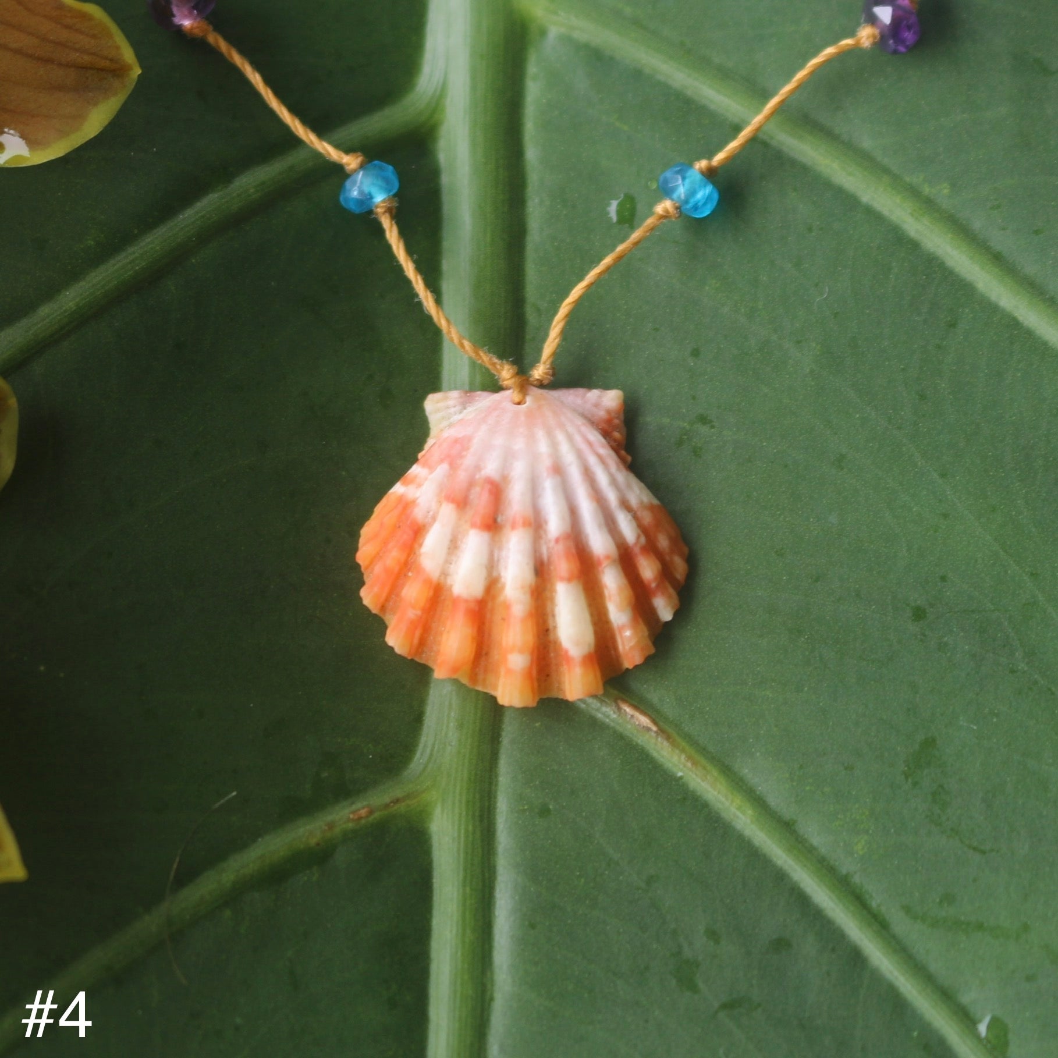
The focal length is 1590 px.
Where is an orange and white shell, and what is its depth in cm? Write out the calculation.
Position in the image: (522, 547)
Opposite edges: (480, 395), (569, 699)
Size in pixels = sqrt((569 - 480)^2 + (699 - 395)^2) = 317 px
Real size: about 2.7 cm
Depth = focal length * real size / size in pixels = 1590 * 2.7 / 317 = 13.5 cm
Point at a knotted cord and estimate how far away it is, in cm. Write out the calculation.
Position in the image: (568, 305)
Opposite edges: (187, 35), (875, 40)
Size in pixels = sqrt((875 - 187)^2 + (40 - 35)^2) = 688 px
Real size: about 5.9 cm
Depth = focal length * real size / size in pixels = 1590 * 5.9 / 688 = 13.6 cm
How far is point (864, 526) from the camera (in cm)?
13.7
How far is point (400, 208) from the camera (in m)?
0.141
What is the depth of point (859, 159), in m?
0.139
